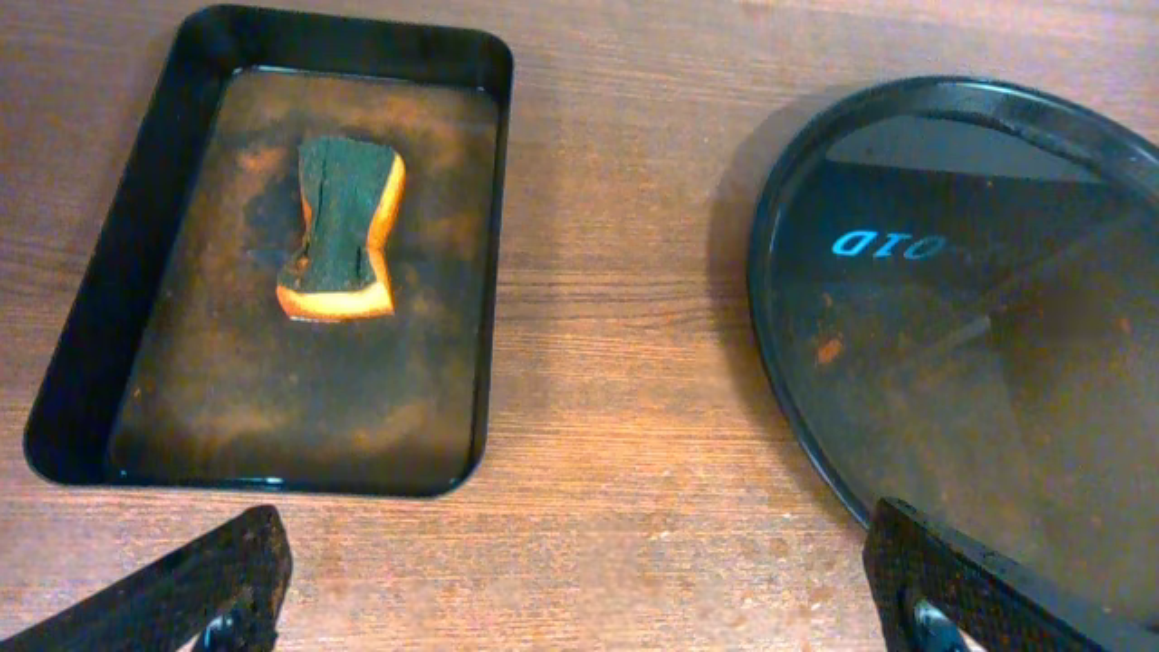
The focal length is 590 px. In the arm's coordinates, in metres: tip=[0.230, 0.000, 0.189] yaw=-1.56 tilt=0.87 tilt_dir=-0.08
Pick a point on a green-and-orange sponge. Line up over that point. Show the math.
Green-and-orange sponge: pixel (344, 227)
Where the gripper would land: (532, 563)
Error right in the image ≈ -0.104 m
Error up in the image ≈ 0.156 m
Image right, in the arm's axes = (cos(yaw), sin(yaw)) = (cos(-1.56), sin(-1.56)) = (0.011, -1.000)
Image up, in the arm's axes = (-sin(yaw), cos(yaw)) = (1.000, 0.011)
Move = error right * image right + error up * image up = -0.104 * (0.011, -1.000) + 0.156 * (1.000, 0.011) = (0.155, 0.106) m
New position = tip + move = (0.230, 0.000) + (0.155, 0.106) = (0.385, 0.106) m
Distance to move = sqrt(0.155^2 + 0.106^2) = 0.188 m
Lined up to begin with (within 0.02 m)? 0.188 >= 0.02, so no
